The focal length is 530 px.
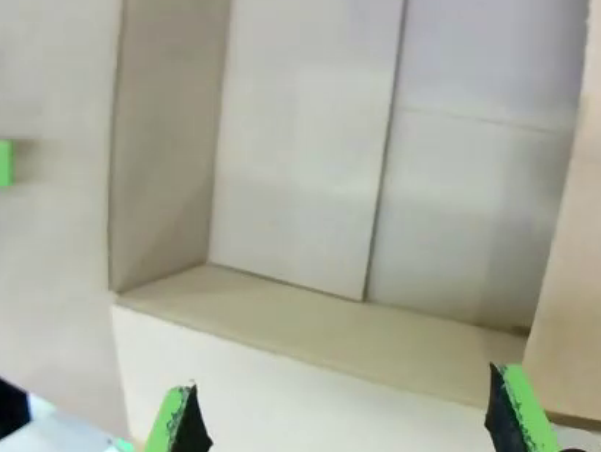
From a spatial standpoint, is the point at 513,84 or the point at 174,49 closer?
the point at 513,84

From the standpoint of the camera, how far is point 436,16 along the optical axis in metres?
0.298

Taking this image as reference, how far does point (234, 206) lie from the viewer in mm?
389

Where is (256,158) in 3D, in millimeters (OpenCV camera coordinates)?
(-31, -48, 375)

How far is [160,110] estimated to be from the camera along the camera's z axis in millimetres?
339

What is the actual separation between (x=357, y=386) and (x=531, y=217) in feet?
0.465

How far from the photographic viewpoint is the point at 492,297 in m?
0.306

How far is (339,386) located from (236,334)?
6.5 centimetres

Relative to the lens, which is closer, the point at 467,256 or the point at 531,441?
the point at 531,441

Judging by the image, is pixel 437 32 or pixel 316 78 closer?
pixel 437 32

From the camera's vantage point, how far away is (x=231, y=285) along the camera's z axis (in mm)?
361

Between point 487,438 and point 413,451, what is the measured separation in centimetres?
3.8

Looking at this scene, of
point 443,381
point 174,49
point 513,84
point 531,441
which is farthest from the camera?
point 174,49

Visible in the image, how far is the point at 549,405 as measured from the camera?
0.641 feet

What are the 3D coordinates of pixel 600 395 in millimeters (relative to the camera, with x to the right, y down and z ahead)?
(121, 67, 184)

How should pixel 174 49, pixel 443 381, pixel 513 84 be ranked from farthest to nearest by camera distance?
pixel 174 49 > pixel 513 84 > pixel 443 381

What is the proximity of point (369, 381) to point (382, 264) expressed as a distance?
4.44 inches

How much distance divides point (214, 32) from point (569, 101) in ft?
0.789

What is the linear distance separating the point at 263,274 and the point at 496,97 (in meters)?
0.201

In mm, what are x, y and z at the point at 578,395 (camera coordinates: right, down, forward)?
(113, 67, 189)

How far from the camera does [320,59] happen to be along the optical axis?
0.339 metres

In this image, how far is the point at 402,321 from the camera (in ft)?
1.043

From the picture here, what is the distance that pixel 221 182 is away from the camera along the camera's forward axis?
1.289ft
